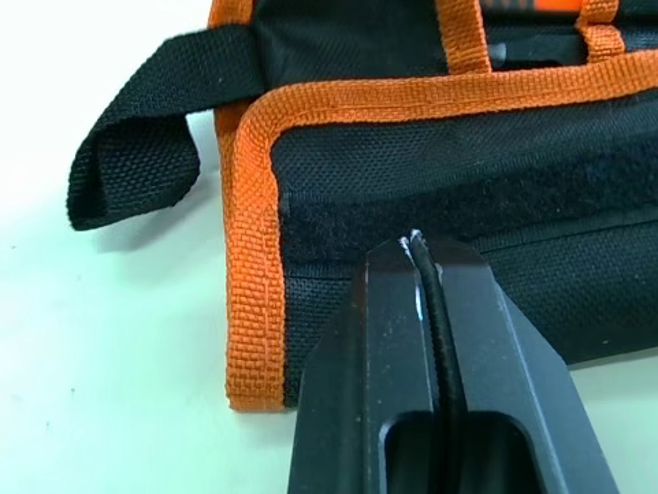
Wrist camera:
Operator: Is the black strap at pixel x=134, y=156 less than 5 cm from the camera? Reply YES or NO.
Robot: NO
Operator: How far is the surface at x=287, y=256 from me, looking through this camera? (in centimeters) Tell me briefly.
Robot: That's 10.0 cm.
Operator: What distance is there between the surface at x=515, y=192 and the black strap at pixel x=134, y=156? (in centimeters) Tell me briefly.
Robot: roughly 7.7 cm
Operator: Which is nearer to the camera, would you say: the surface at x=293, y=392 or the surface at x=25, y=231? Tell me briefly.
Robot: The surface at x=293, y=392 is the nearer one.
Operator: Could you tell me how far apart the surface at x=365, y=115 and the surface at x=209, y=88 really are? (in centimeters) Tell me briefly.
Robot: roughly 3.3 cm
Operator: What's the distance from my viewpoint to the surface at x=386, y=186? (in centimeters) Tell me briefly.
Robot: Around 10.7 cm.
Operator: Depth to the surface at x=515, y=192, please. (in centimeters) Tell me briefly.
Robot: Depth: 10.3 cm.
